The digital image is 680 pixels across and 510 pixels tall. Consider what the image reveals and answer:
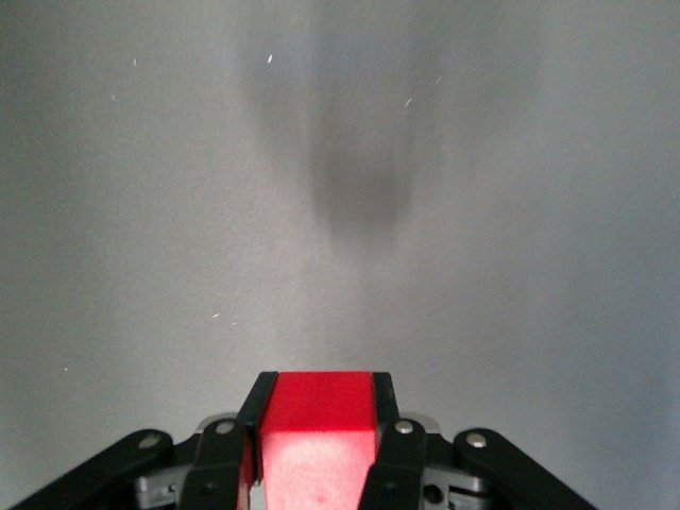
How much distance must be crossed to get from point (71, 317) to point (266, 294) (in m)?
0.121

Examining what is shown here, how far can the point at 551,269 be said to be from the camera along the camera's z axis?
0.806ft

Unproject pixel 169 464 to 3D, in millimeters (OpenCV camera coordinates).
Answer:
(-46, 55, 108)

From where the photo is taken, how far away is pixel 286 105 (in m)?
0.205

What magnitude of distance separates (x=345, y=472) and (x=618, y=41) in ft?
0.749

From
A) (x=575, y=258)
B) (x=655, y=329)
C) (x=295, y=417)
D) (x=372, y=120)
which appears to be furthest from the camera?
(x=655, y=329)

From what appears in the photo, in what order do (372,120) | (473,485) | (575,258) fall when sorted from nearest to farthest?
(473,485) → (372,120) → (575,258)

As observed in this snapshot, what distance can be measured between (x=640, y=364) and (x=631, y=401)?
3.2cm

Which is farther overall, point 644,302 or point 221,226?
point 644,302

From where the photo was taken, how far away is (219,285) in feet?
0.800

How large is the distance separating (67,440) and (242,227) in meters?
0.211

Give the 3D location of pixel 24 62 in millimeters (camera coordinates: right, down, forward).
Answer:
(-151, -92, 194)

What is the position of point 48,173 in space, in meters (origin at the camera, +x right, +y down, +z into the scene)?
(-0.155, -0.044, 0.215)

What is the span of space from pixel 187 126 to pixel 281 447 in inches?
6.38

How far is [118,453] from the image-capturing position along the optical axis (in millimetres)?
106

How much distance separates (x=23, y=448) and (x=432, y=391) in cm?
29.3

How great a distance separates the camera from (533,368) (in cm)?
27.4

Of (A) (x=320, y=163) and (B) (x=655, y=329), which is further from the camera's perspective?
(B) (x=655, y=329)

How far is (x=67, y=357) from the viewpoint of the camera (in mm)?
262

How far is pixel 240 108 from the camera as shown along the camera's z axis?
0.205 m

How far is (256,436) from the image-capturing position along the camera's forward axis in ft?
0.405

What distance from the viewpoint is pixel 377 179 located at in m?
0.221
